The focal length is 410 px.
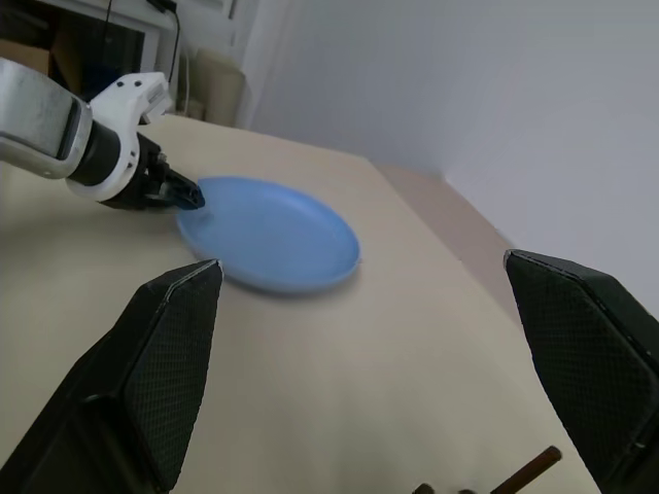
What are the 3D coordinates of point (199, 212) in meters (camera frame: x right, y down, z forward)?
(-0.128, -0.035, 0.416)

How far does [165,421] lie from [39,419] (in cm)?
1.8

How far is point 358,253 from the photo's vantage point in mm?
442

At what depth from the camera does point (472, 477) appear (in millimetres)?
276

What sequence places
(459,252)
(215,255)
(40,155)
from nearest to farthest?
(40,155)
(215,255)
(459,252)

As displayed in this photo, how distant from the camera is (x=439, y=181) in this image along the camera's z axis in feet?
2.70

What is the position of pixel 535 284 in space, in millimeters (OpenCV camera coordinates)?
(46, 8, 87)

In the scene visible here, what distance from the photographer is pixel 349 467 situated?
25.7 cm

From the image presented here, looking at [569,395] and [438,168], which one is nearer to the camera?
[569,395]

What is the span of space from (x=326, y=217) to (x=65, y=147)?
0.29 m

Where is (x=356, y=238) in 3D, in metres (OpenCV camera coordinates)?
(0.037, -0.009, 0.471)

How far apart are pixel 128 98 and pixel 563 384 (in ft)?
1.15

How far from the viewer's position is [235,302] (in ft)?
1.11

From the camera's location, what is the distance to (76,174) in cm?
28.9

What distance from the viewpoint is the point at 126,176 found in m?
0.31

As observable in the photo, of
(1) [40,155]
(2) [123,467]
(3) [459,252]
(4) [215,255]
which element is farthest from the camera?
(3) [459,252]

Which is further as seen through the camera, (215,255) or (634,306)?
(215,255)

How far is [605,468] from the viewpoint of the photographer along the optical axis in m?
0.07

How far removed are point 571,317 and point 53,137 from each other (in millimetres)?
293

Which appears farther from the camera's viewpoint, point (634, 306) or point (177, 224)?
point (177, 224)

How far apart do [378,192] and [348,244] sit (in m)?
0.24

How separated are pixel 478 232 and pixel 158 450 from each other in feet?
2.25

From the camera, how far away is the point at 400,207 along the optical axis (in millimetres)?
656
